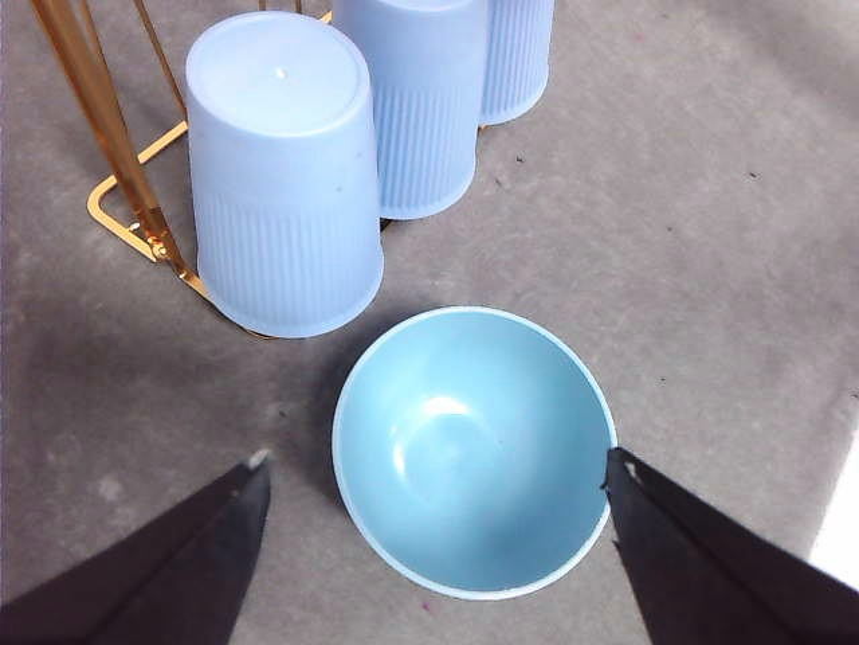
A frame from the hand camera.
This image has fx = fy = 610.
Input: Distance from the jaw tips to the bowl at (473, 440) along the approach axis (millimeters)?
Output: 161
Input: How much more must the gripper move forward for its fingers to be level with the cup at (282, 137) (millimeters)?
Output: 89
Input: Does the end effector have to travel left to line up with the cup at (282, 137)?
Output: yep
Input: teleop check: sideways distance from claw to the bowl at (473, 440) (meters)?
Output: right 0.016
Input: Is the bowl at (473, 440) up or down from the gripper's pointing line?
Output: down
